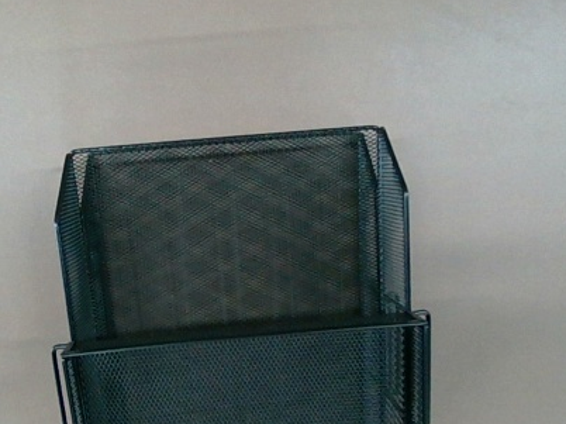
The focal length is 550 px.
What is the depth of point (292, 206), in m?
0.49
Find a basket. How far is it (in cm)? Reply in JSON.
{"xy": [247, 357], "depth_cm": 51.6}
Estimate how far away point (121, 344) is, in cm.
37.0
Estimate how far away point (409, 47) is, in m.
0.47
